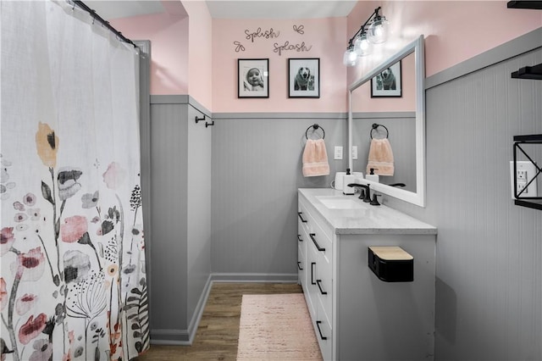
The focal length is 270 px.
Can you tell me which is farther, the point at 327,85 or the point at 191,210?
the point at 327,85

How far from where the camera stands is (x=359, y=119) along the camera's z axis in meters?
2.30

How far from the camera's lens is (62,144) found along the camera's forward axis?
1.08m

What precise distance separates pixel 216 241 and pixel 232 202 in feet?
1.40

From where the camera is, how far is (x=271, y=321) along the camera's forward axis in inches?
79.4

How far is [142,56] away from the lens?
1.76 metres

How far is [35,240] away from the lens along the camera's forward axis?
3.14ft

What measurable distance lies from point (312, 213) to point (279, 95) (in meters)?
1.32

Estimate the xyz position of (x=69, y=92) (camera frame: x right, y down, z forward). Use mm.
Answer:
(-839, -366, 1119)

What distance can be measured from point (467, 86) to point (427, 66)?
36 centimetres

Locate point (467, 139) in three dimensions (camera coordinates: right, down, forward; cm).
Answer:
(81, -17, 111)

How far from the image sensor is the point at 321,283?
157 centimetres

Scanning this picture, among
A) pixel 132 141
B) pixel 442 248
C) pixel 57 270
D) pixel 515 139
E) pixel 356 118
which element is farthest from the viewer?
pixel 356 118

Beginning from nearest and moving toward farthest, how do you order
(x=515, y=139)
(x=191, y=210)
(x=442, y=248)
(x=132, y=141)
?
(x=515, y=139) → (x=442, y=248) → (x=132, y=141) → (x=191, y=210)

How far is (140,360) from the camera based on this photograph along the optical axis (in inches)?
65.4

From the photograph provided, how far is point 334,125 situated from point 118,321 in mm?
2279

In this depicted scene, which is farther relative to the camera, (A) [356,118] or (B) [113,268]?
(A) [356,118]

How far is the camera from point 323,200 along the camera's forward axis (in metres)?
2.10

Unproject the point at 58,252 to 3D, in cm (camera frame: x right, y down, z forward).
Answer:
(-83, 28, 104)

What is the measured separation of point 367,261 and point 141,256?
1292 mm

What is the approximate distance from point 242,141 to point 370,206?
136 centimetres

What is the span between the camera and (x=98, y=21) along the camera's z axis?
130cm
